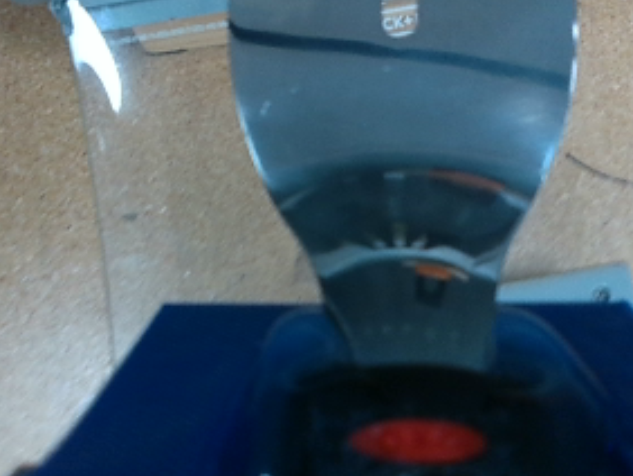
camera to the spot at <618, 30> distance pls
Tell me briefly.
Looks like 13.7 inches.
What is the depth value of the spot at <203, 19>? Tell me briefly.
Somewhere near 11.3 inches.
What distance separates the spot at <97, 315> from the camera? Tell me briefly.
13.0 inches.
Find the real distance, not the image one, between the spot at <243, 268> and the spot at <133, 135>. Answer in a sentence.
That's roughly 3.4 inches.
